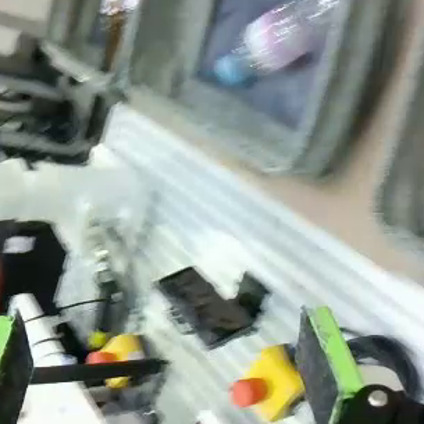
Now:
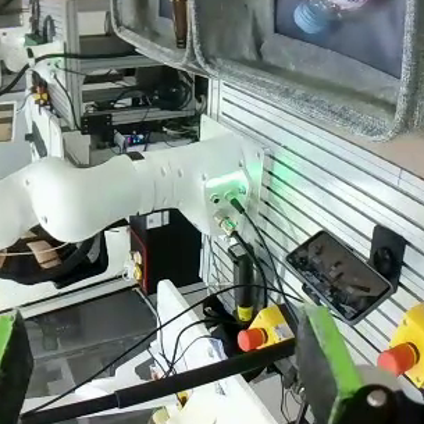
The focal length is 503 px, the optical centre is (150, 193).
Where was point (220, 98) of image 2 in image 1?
[117, 132]
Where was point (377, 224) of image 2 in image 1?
[247, 268]
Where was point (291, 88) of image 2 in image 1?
[201, 121]
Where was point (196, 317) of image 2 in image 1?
[50, 334]
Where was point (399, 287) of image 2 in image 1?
[258, 328]
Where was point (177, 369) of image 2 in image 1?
hidden
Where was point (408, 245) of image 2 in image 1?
[274, 291]
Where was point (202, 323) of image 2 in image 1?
[57, 340]
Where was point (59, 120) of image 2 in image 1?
out of view
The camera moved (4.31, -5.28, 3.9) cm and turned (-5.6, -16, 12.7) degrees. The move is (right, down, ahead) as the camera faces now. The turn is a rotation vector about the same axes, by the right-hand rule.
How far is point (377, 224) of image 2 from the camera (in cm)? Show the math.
Match in image 1: (247, 268)
Lens distortion: too large to triangulate
Depth ≈ 63.9 cm
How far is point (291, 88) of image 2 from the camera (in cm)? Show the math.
Match in image 1: (201, 121)
Lens distortion: too large to triangulate
Depth ≈ 42.6 cm
